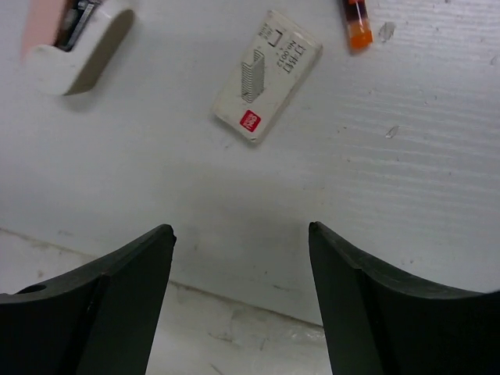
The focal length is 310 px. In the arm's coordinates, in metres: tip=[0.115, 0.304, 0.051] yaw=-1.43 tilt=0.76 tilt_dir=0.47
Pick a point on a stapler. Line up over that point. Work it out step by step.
Stapler: at (74, 39)
Where the gripper would land: (257, 215)
Gap right in the image ~ -0.088 m
Gap up in the image ~ 0.094 m
Image right, in the arm's axes = (cos(yaw), sin(yaw)) = (cos(-1.43), sin(-1.43)) = (0.140, -0.990)
Image up, in the arm's axes = (-sin(yaw), cos(yaw)) = (0.990, 0.140)
Move = gap right * image right + gap up * image up = -0.088 * (0.140, -0.990) + 0.094 * (0.990, 0.140) = (0.081, 0.100) m
New position = tip + move = (0.115, 0.304) + (0.081, 0.100) = (0.196, 0.404) m
Distance to move = sqrt(0.081**2 + 0.100**2) = 0.129 m
Lined up to begin with (within 0.02 m)? 0.129 >= 0.02, so no
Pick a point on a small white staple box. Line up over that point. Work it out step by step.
Small white staple box: at (268, 74)
Where the gripper would land: (257, 215)
Gap right in the image ~ 0.010 m
Gap up in the image ~ 0.073 m
Image right, in the arm's axes = (cos(yaw), sin(yaw)) = (cos(-1.43), sin(-1.43)) = (0.140, -0.990)
Image up, in the arm's axes = (-sin(yaw), cos(yaw)) = (0.990, 0.140)
Move = gap right * image right + gap up * image up = 0.010 * (0.140, -0.990) + 0.073 * (0.990, 0.140) = (0.074, 0.000) m
New position = tip + move = (0.115, 0.304) + (0.074, 0.000) = (0.189, 0.304) m
Distance to move = sqrt(0.074**2 + 0.000**2) = 0.074 m
Lined up to begin with (within 0.02 m)? 0.074 >= 0.02, so no
